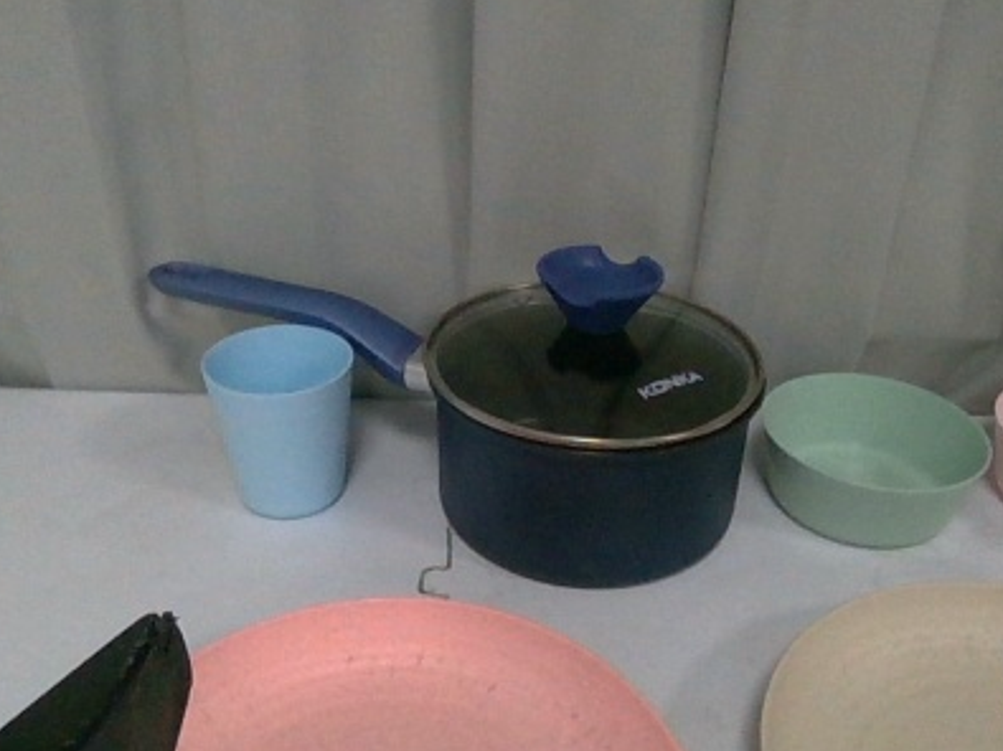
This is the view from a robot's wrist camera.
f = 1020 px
[request] Quick one: is the light blue cup at x=260, y=407 under 3 centimeters wide?
[reply] no
[request] How long does the light blue cup at x=260, y=407 measure from end to end? (Unit: centimetres)
[reply] 10.3 centimeters
